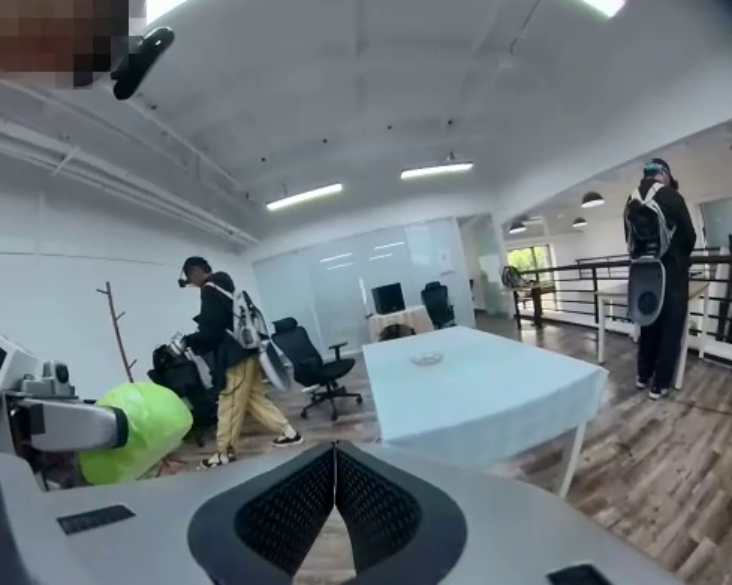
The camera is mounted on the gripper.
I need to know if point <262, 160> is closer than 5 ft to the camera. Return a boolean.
False
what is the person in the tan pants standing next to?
they're standing next to a black office chair.
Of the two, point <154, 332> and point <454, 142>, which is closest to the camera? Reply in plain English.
Measured from the camera, the closer of point <154, 332> and point <454, 142> is point <154, 332>.
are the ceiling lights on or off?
they're on
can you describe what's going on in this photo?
it's a bright room with white walls, a wood-look floor and a table covered with a light blue cloth. two people in dark tops with gear on their backs are standing in different parts of the room, one on the left near some office chairs and one on the right by a railing. the dark gripper jaws show at the bottom of the view.
